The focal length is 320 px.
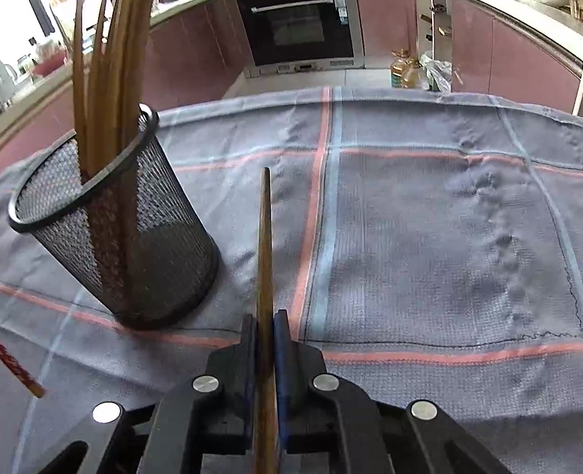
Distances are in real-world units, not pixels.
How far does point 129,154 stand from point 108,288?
72 mm

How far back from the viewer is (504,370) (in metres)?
0.11

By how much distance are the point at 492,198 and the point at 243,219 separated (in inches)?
6.67

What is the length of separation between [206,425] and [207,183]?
20.5cm

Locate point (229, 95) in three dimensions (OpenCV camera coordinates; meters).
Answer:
(-0.417, -0.988, 2.031)

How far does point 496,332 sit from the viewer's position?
127 millimetres

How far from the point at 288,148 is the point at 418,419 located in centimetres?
21.6

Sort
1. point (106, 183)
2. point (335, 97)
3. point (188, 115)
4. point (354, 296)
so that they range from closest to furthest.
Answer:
point (106, 183) < point (354, 296) < point (335, 97) < point (188, 115)

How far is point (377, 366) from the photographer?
13.1 centimetres

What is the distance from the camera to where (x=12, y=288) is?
20.9 cm

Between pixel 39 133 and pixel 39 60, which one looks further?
pixel 39 60

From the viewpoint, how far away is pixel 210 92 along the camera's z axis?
177.6cm

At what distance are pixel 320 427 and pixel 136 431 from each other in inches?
1.83

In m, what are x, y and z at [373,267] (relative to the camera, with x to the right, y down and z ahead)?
(0.045, 0.016, 0.167)

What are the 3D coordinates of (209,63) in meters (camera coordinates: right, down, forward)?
(-0.491, -1.099, 1.736)

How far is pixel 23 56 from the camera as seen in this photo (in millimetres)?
932

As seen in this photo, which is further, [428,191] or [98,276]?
[428,191]

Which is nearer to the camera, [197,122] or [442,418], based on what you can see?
[442,418]

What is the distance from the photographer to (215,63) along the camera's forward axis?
1.82 metres

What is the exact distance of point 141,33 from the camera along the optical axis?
4.92 inches

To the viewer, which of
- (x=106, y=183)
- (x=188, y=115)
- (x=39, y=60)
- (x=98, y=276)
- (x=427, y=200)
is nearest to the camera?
(x=106, y=183)

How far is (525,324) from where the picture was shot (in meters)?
0.12

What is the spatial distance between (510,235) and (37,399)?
0.32 metres
